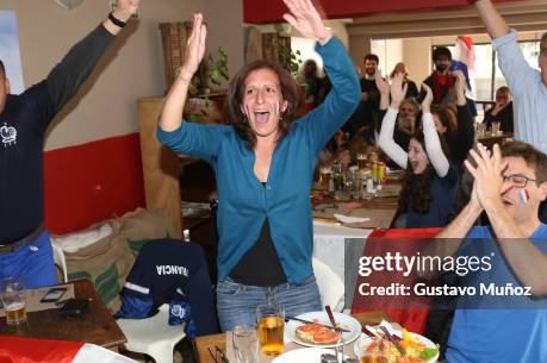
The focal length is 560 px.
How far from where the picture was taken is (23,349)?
1.66 m

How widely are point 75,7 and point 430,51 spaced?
13967mm

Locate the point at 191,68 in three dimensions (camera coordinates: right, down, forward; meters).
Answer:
(-0.31, -0.42, 2.12)

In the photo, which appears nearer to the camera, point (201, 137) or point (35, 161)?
point (201, 137)

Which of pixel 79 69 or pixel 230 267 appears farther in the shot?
pixel 79 69

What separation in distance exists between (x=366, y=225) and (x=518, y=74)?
1258 mm

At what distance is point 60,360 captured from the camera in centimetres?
157

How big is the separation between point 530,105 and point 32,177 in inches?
102

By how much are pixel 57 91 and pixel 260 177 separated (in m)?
1.32

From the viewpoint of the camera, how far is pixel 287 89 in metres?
2.22

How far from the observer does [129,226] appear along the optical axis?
178 inches

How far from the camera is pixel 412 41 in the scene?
17.1 m

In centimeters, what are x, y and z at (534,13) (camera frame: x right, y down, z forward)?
(517, -332, 1116)

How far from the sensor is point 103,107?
4950 mm

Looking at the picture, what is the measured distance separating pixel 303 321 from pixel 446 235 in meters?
0.64

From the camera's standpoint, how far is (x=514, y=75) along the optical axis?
304cm

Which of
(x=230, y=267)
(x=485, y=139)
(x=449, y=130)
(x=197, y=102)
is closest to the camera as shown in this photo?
(x=230, y=267)

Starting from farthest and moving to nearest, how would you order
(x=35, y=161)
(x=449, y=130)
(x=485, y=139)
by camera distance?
(x=485, y=139)
(x=449, y=130)
(x=35, y=161)

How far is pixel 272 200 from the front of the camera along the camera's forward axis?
2.13m

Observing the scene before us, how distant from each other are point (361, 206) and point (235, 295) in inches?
84.9

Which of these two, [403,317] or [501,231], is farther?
[403,317]

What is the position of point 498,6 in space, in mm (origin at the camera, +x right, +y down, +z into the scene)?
(2494, -1938, 6247)

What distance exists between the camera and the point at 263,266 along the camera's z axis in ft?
7.04
